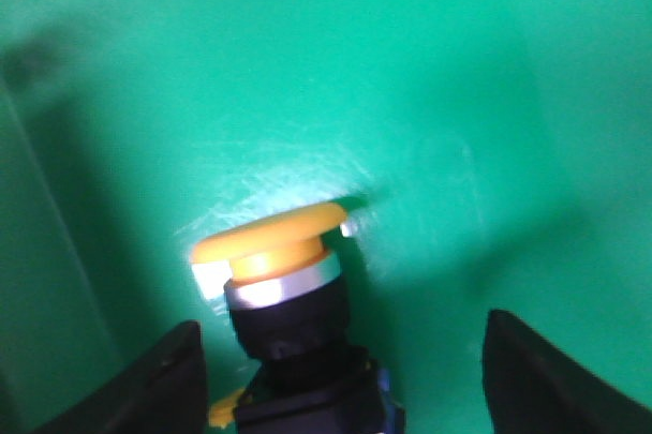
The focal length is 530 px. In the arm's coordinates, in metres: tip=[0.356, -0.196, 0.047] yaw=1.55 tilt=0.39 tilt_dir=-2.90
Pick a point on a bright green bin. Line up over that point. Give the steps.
Bright green bin: at (494, 113)
Spot straight below the gripper: (359, 339)
Gap right in the picture ≈ 0.038 m
Gap up in the picture ≈ 0.060 m
Picture right, in the arm's axes = (cos(yaw), sin(yaw)) = (cos(1.55), sin(1.55)) = (0.021, 1.000)
Picture up, in the arm's axes = (-sin(yaw), cos(yaw)) = (-1.000, 0.021)
Move = gap right * picture right + gap up * picture up = 0.038 * (0.021, 1.000) + 0.060 * (-1.000, 0.021) = (-0.059, 0.039) m
Target = tip + move = (0.356, -0.196) + (-0.059, 0.039) = (0.297, -0.157) m
Length of the move = sqrt((-0.059)^2 + 0.039^2) = 0.071 m
Lined up before the move (within 0.02 m)? 0.071 >= 0.02, so no
